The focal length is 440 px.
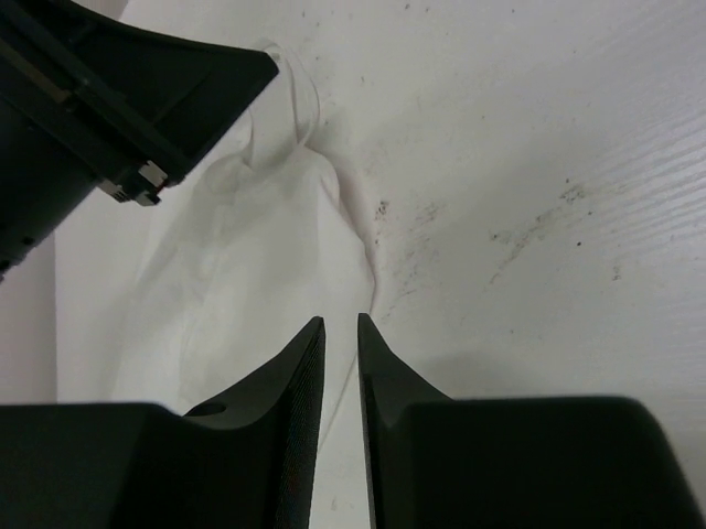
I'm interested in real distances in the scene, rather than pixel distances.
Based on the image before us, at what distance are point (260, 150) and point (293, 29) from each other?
86 mm

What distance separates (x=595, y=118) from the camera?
16.4 centimetres

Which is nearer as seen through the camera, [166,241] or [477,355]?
[477,355]

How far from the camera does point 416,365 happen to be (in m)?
0.215

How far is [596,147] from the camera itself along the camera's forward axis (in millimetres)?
163

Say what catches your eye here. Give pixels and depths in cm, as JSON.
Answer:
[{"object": "white garment", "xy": [222, 277], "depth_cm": 34.8}]

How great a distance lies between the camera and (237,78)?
0.208m

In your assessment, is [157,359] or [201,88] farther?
[157,359]

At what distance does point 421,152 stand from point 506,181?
49mm

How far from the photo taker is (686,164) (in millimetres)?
144

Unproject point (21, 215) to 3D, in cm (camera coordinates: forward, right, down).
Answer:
(16.9, -13.1, -2.1)

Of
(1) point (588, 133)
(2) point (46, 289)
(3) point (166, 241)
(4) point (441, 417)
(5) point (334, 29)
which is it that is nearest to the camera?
(4) point (441, 417)

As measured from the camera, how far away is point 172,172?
18.3cm

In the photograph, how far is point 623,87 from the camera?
0.158 m

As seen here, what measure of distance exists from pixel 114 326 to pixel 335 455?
39.0 cm

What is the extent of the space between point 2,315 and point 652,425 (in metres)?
0.947

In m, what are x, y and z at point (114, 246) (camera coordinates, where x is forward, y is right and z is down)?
(0.535, -0.299, -0.028)

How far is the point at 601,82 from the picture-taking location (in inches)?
6.43
